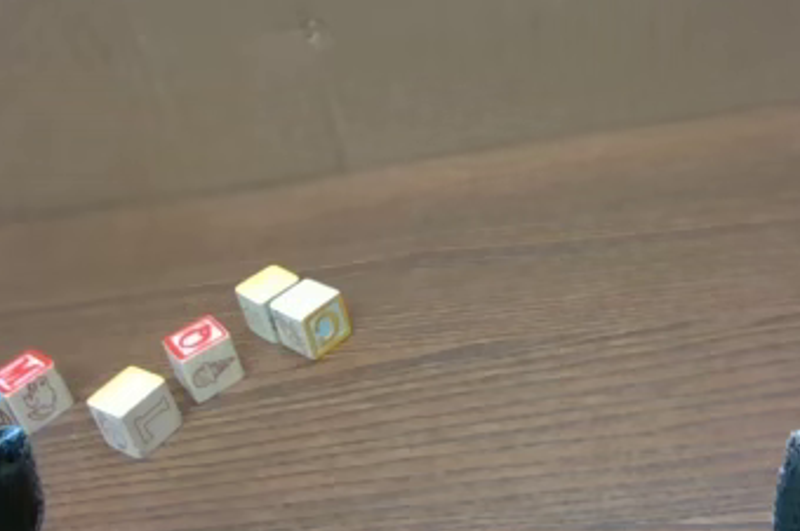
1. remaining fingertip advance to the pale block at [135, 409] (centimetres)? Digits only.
22.6
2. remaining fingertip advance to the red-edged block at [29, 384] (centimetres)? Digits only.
26.2
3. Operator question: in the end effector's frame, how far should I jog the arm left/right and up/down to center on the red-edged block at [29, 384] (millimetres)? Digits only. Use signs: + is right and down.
-207, 199
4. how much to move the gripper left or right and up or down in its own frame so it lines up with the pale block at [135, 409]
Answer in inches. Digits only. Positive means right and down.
-5.3, 7.3
